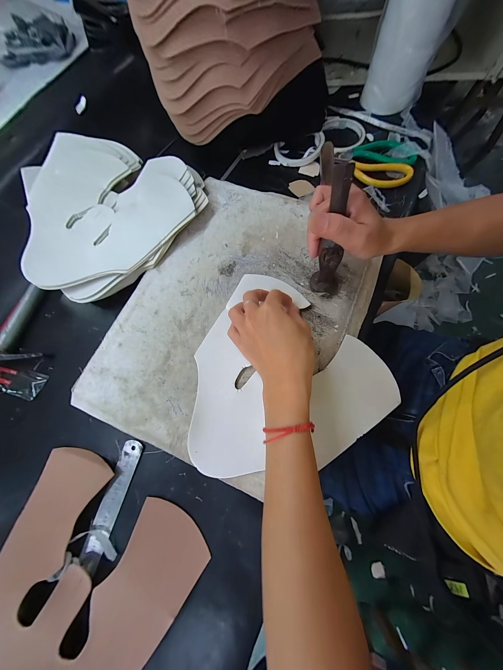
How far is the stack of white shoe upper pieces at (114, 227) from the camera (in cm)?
33.1
